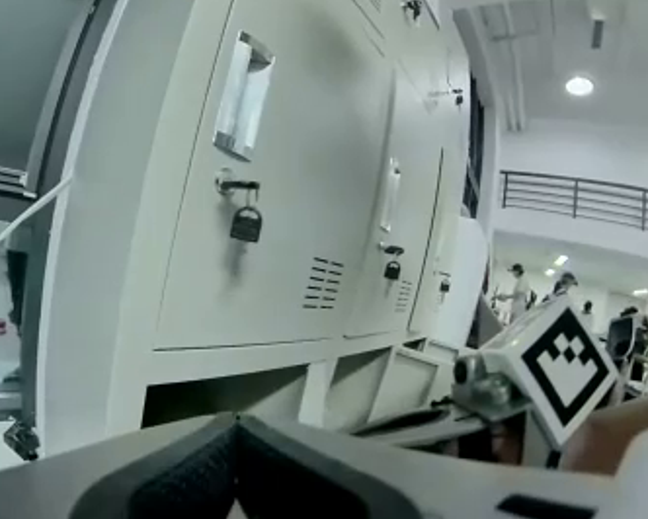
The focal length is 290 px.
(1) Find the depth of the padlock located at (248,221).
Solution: 20.7 centimeters
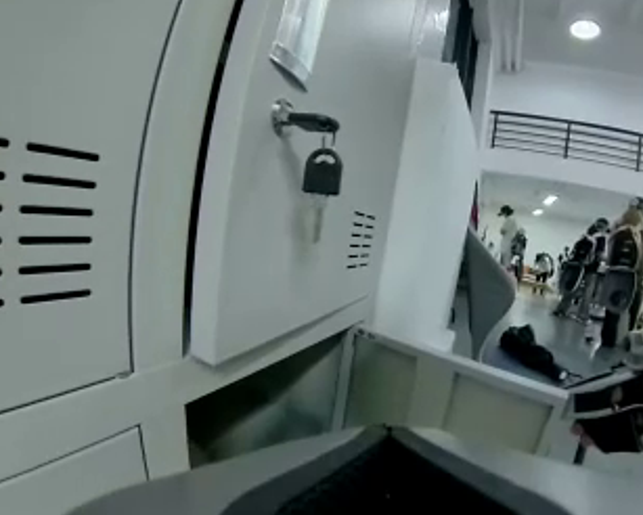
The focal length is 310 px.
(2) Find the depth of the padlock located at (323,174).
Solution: 17.6 centimeters
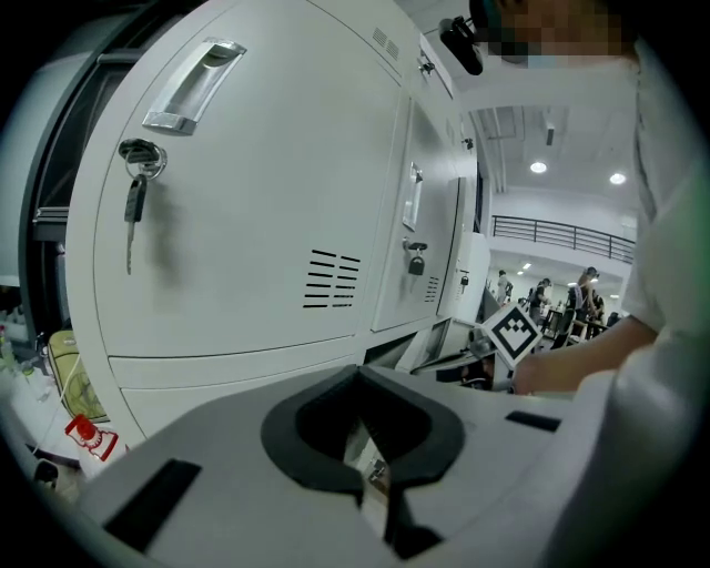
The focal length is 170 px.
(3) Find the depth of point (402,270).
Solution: 26.1 centimeters
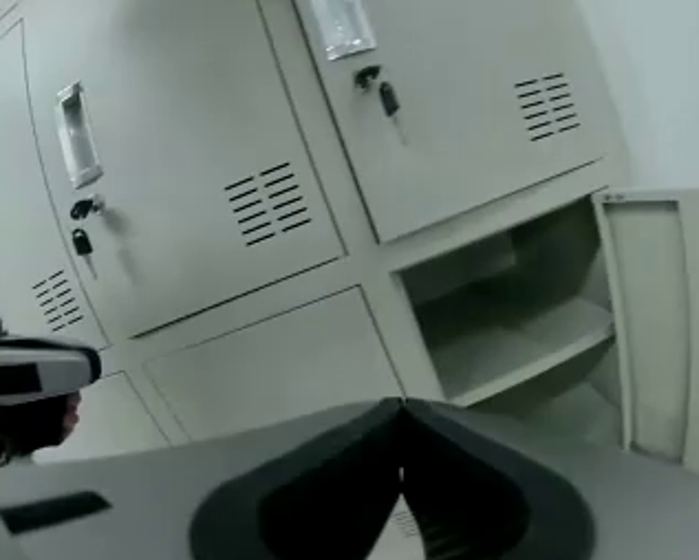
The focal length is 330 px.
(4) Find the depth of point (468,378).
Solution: 45.2 centimeters
